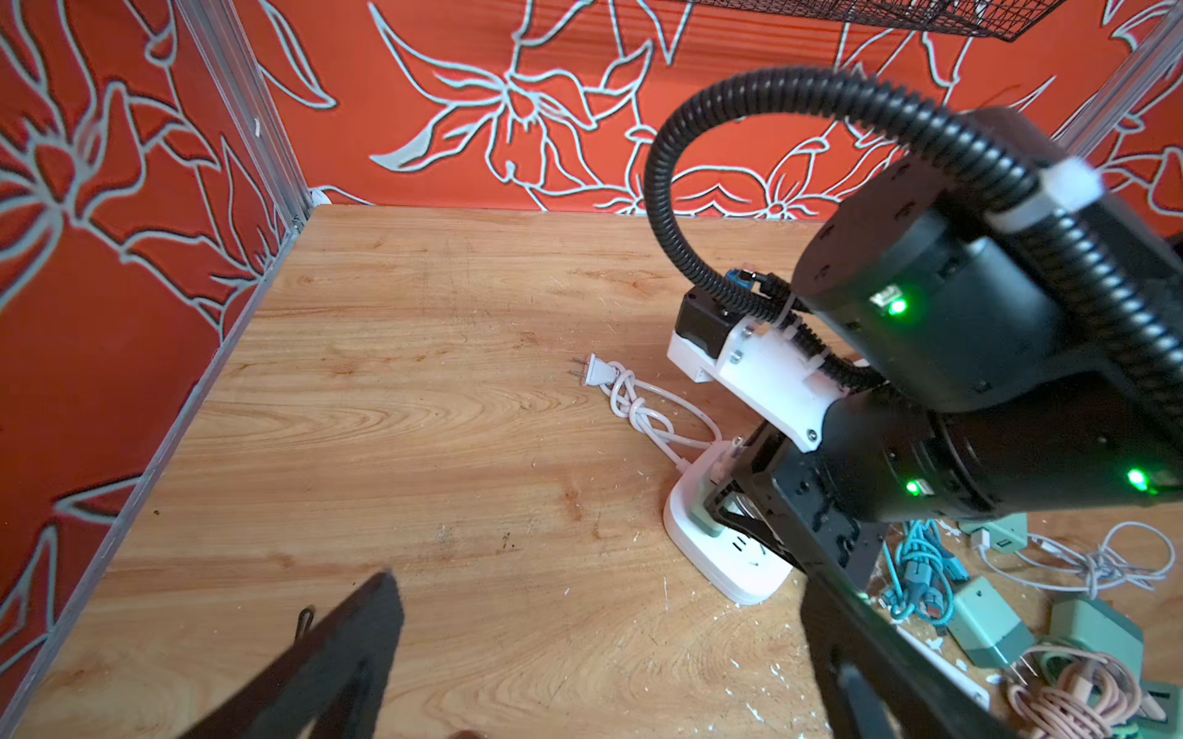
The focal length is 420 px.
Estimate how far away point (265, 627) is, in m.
0.275
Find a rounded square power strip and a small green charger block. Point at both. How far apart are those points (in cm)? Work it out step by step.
Rounded square power strip: pixel (741, 568), depth ~ 30.3 cm
Small green charger block: pixel (987, 629), depth ~ 29.6 cm
Offset across the image ~ 17.7 cm
Depth offset = 30.3 - 29.6 = 0.7 cm
Total distance = sqrt(offset across the image**2 + depth offset**2) = sqrt(17.7**2 + 0.7**2) = 17.7 cm
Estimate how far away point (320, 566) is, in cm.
30.1
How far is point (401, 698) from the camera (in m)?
0.261
